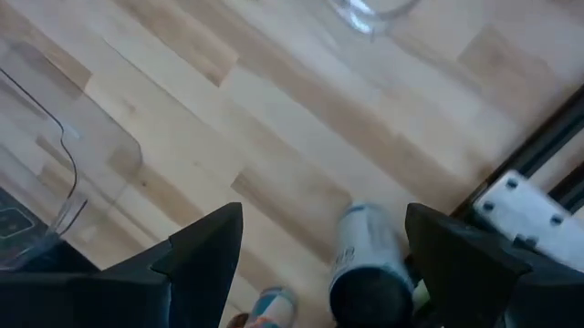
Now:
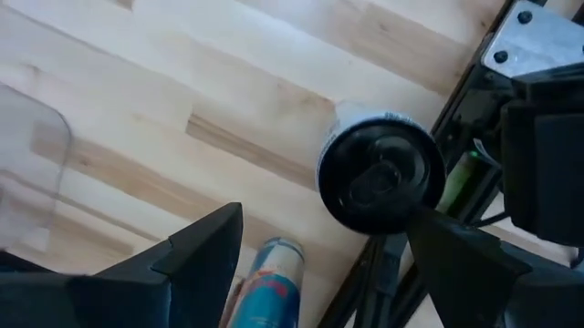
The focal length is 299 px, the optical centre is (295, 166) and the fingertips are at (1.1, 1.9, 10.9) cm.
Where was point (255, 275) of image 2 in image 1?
[257, 319]
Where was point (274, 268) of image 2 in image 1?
[273, 317]
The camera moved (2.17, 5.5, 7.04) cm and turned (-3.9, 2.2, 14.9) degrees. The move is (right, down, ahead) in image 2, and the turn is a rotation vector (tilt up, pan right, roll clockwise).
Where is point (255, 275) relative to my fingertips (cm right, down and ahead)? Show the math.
In image 1: (257, 319)
Lens distortion: small
Without the rotation = (257, 319) rotated by (3.9, -2.2, -14.9) degrees = (284, 301)
Shift in x = 284 − 255 = 29 px
Pixels from centre = 284 − 295 = -11 px
Depth = (focal length × move right − pixels from centre × move ahead) ÷ shift = (299 × 2.17 − (-11) × 7.04) ÷ 29 = (648.83 − (-77.44)) ÷ 29 = 726.27 ÷ 29 = 25.0 cm
Right of the camera = (x − centre x) × depth ÷ focal length = (255 − 295) × 25.0 ÷ 299 = -3.3 cm
Down from the camera = (y − centre y) × depth ÷ focal length = (275 − 166) × 25.0 ÷ 299 = 9.1 cm
Offset = (right, down, depth) − fingertips = (-3.3, 9.1, 25.0) − (1.1, 1.9, 10.9) = (-4.4, 7.2, 14.1) cm
Between the fingers? no
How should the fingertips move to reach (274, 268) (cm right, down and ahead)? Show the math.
In image 1: (273, 317)
Lens distortion: small
Without the rotation = (273, 317) rotated by (3.9, -2.2, -14.9) degrees = (298, 295)
Shift in y = 295 − 268 = 27 px
Pixels from centre = 295 − 166 = 129 px
Depth = (focal length × move down − pixels from centre × move ahead) ÷ shift = (299 × 5.5 − 129 × 7.04) ÷ 27 = (1644.5 − 908.16) ÷ 27 = 736.34 ÷ 27 = 27.3 cm
Right of the camera = (x − centre x) × depth ÷ focal length = (274 − 295) × 27.3 ÷ 299 = -1.9 cm
Down from the camera = (y − centre y) × depth ÷ focal length = (268 − 166) × 27.3 ÷ 299 = 9.3 cm
Offset = (right, down, depth) − fingertips = (-1.9, 9.3, 27.3) − (1.1, 1.9, 10.9) = (-3.0, 7.4, 16.4) cm
Between the fingers? no
